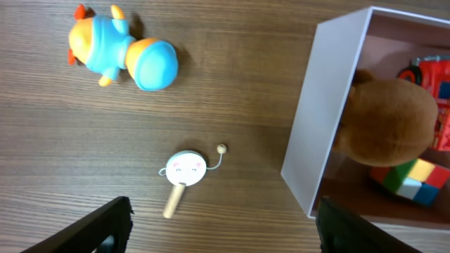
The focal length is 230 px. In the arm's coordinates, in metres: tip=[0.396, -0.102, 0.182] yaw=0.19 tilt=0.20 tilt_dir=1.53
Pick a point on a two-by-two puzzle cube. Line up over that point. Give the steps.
Two-by-two puzzle cube: pixel (415, 179)
Where the gripper would land: (217, 113)
Error right in the picture ≈ 0.230 m
Error up in the picture ≈ -0.069 m
Picture right, in the arm's axes = (cos(yaw), sin(yaw)) = (cos(0.19), sin(0.19)) = (0.982, 0.189)
Picture up, in the arm's axes = (-sin(yaw), cos(yaw)) = (-0.189, 0.982)
Move = error right × picture right + error up × picture up = 0.230 × (0.982, 0.189) + (-0.069) × (-0.189, 0.982) = (0.239, -0.024) m
New position = tip + move = (0.396, -0.102) + (0.239, -0.024) = (0.635, -0.126) m
Distance to move = √(0.239² + (-0.024)²) = 0.240 m
Lined up to begin with (within 0.02 m)? 0.240 ≥ 0.02, so no
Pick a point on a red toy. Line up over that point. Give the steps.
Red toy: pixel (427, 72)
Where the gripper would land: (217, 113)
Error right in the picture ≈ 0.225 m
Error up in the picture ≈ 0.052 m
Picture right, in the arm's axes = (cos(yaw), sin(yaw)) = (cos(0.19), sin(0.19)) = (0.982, 0.189)
Picture up, in the arm's axes = (-sin(yaw), cos(yaw)) = (-0.189, 0.982)
Move = error right × picture right + error up × picture up = 0.225 × (0.982, 0.189) + 0.052 × (-0.189, 0.982) = (0.211, 0.094) m
New position = tip + move = (0.396, -0.102) + (0.211, 0.094) = (0.607, -0.008) m
Distance to move = √(0.211² + 0.094²) = 0.231 m
Lined up to begin with (within 0.02 m)? 0.231 ≥ 0.02, so no
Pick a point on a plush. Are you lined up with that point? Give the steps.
Plush: pixel (384, 134)
Where the gripper would land: (217, 113)
Error right in the picture ≈ 0.156 m
Error up in the picture ≈ -0.004 m
Picture right, in the arm's axes = (cos(yaw), sin(yaw)) = (cos(0.19), sin(0.19)) = (0.982, 0.189)
Picture up, in the arm's axes = (-sin(yaw), cos(yaw)) = (-0.189, 0.982)
Move = error right × picture right + error up × picture up = 0.156 × (0.982, 0.189) + (-0.004) × (-0.189, 0.982) = (0.154, 0.026) m
New position = tip + move = (0.396, -0.102) + (0.154, 0.026) = (0.550, -0.076) m
Distance to move = √(0.154² + 0.026²) = 0.156 m
Lined up (within 0.02 m)? 0.156 ≥ 0.02, so no
